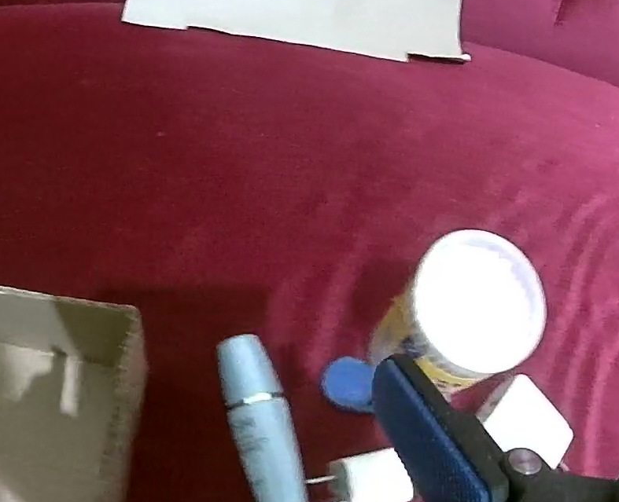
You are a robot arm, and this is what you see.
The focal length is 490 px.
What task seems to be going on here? It looks like small items are being picked up or sorted, perhaps into a container, though the photo alone doesn't make it certain.
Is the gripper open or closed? Only one dark blue and black finger is clearly in view, so it's hard to tell whether the gripper is open or closed.
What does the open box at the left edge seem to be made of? It seems to be made of cardboard.
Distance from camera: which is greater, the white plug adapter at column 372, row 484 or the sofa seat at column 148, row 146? the sofa seat
